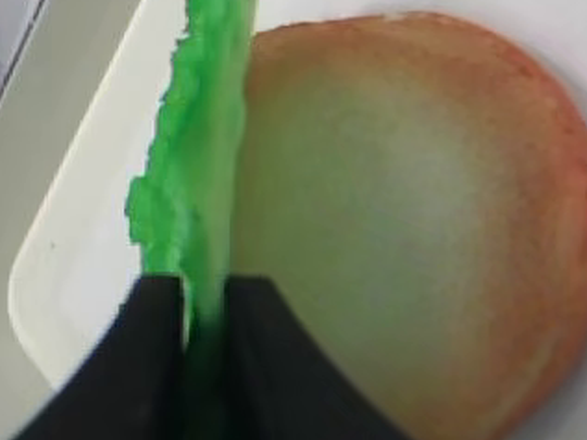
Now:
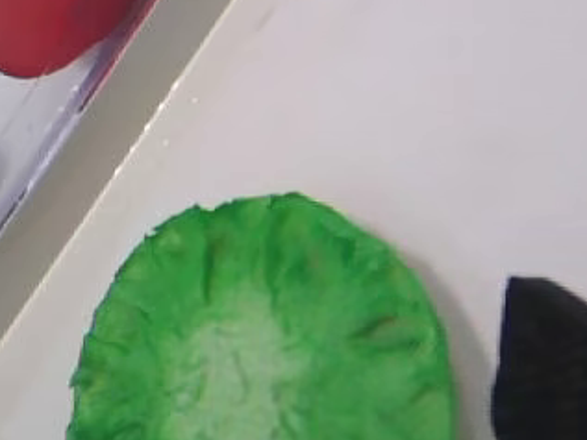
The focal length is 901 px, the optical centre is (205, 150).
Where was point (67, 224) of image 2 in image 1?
[104, 44]
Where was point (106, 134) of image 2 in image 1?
out of view
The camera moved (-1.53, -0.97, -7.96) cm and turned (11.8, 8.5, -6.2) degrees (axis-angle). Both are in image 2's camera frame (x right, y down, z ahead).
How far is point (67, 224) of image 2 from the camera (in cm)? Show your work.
In image 1: (104, 44)
Lens distortion: small
Corrected for the turn = (104, 44) rotated by (-11.8, -8.5, 6.2) degrees = (-32, 212)
Disparity in x = -32 - 67 = -99 px
Pixels from centre = -32 - 205 = -237 px
Depth = (focal length * move right - pixels from centre * move ahead) / disparity = (901 * (-1.53) - (-237) * (-7.96)) / (-99) = (-1378.53 - 1886.52) / (-99) = -3265.05 / (-99) = 33.0 cm
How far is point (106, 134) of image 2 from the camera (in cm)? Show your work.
In image 1: out of view, so can't triangulate
Estimated depth ~ 32.3 cm
